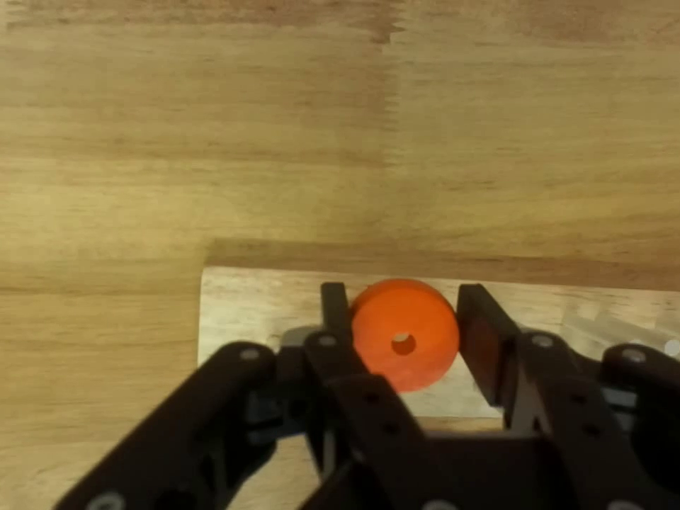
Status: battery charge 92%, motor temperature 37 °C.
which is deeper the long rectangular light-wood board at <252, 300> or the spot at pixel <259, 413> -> the long rectangular light-wood board at <252, 300>
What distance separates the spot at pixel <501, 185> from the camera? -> approx. 20.6 centimeters
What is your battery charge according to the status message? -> 92%
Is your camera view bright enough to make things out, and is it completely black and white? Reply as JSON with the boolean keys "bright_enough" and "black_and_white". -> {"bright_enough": true, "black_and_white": false}
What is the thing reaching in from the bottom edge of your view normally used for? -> Gripping and holding objects
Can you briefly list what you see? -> Black gripper, round orange piece with a hole, light wood board, clear pegs, wooden surface
